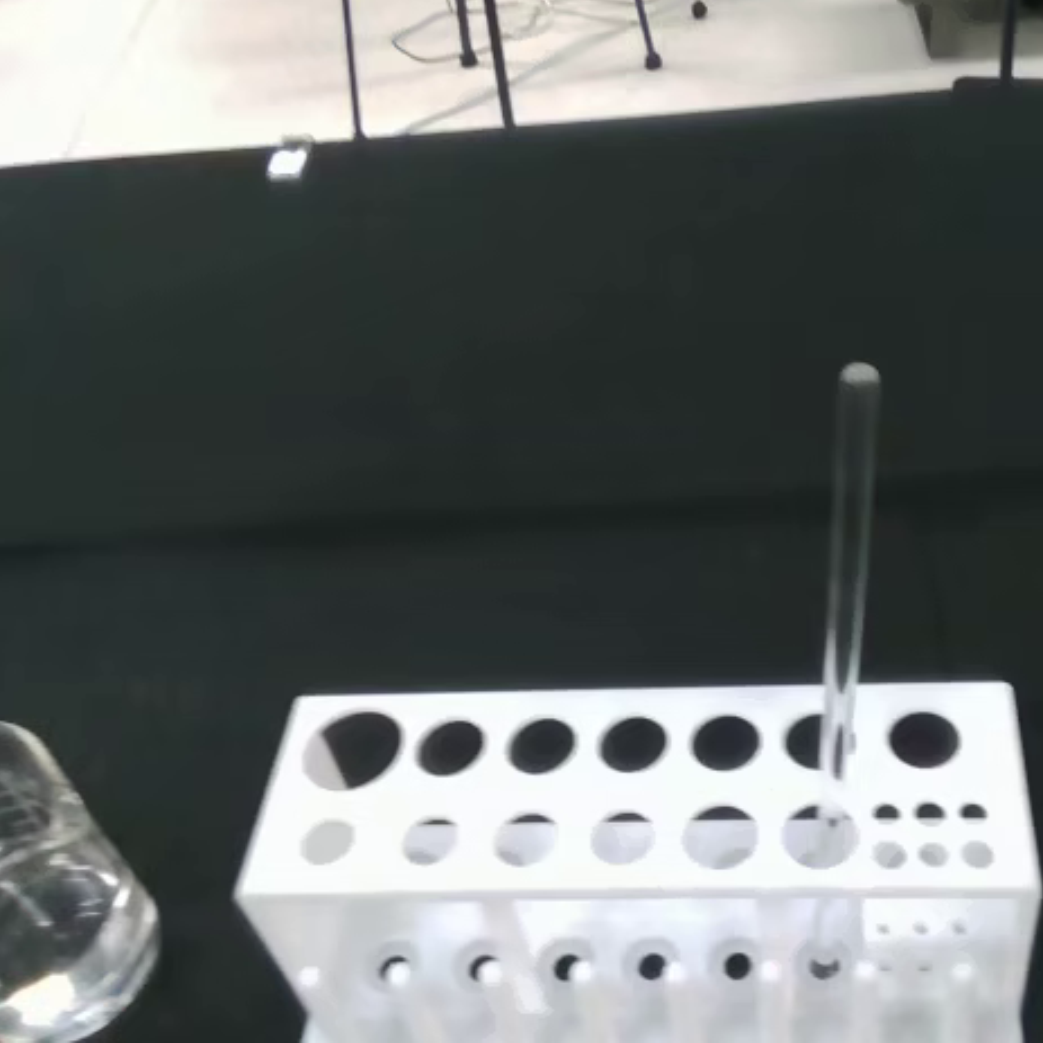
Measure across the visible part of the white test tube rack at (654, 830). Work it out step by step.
True span: about 22.7 cm
Edges: (244, 861), (1037, 861)
Span in pixels = 1037 - 244 = 793 px
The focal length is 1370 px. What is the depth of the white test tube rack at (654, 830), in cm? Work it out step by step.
Distance = focal length * true span / span in pixels = 1370 * 22.7 / 793 = 39.2 cm
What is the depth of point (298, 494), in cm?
64.0
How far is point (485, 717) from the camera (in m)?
0.432
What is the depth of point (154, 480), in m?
0.656
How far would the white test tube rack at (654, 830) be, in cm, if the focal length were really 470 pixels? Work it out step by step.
Distance = focal length * true span / span in pixels = 470 * 22.7 / 793 = 13.5 cm
